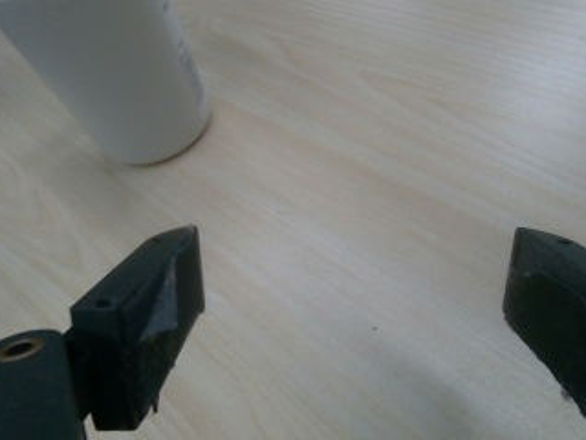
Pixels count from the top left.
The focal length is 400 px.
### Pixel <420, 316> — depth (cm)?
15.9

### I'm trying to tell which is farther from the camera, pixel <246, 363> or pixel <482, 160>.
pixel <482, 160>

### Checking: how far is pixel <574, 94> from pixel <246, 363> (cm)?
22.4

